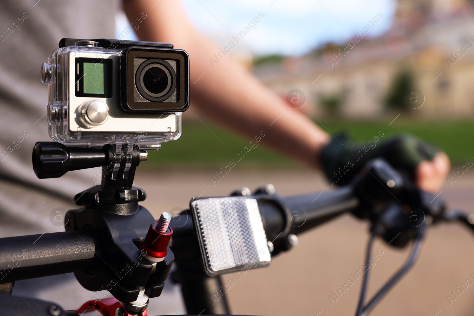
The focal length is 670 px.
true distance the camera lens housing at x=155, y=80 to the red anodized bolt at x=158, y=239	0.083 m.
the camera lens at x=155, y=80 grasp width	0.022 m.
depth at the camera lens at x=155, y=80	0.352 m.
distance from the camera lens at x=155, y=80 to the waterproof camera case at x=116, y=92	0.021 m.
